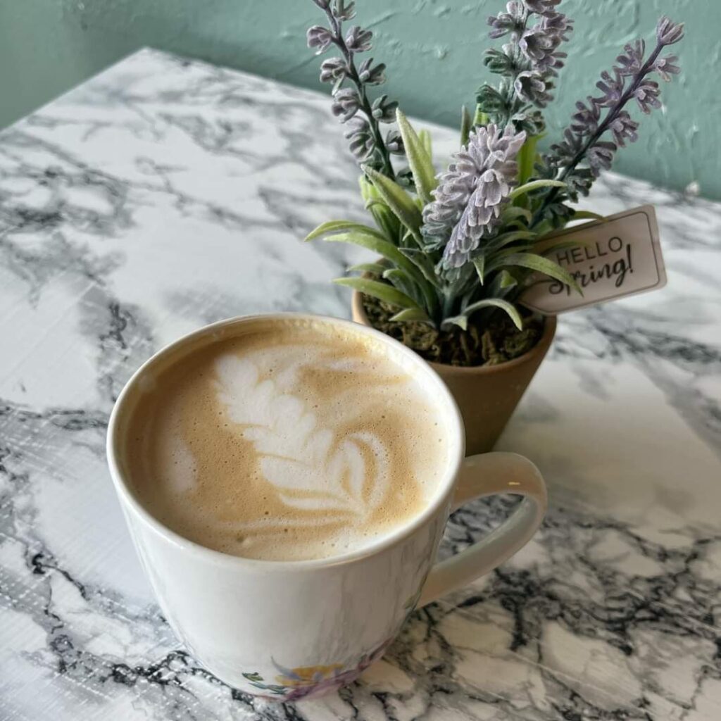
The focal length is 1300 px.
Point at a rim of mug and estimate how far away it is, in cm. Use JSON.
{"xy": [304, 562], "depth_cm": 34.0}
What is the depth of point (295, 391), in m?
0.398
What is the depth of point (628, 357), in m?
0.532
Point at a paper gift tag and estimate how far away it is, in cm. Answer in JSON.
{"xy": [603, 263], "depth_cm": 44.4}
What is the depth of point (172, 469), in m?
0.372
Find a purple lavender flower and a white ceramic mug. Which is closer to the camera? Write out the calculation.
Purple lavender flower: pixel (615, 116), depth: about 40.6 cm
White ceramic mug: pixel (320, 595), depth: about 34.6 cm
Comparison: 34.6 < 40.6
Closer: white ceramic mug
